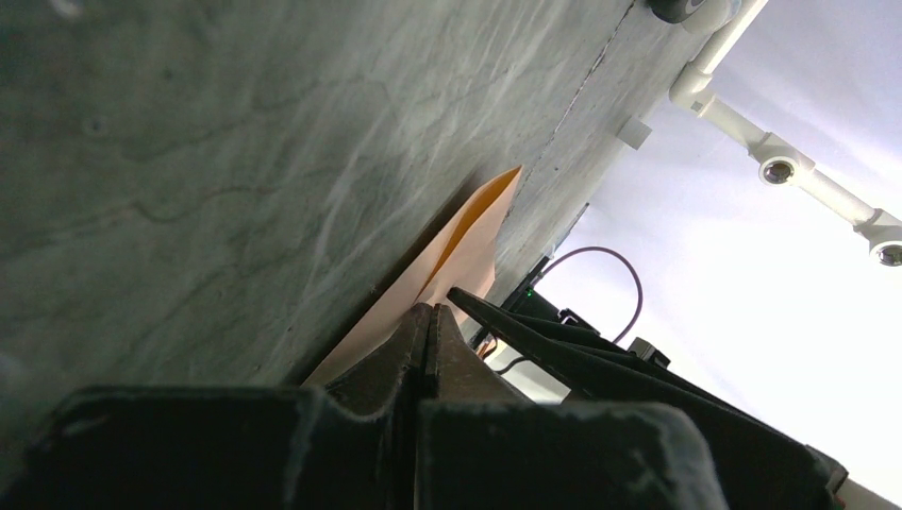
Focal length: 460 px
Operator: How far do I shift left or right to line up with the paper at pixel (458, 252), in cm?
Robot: 0.9 right
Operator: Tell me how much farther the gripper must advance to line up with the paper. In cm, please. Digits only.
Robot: 0.7
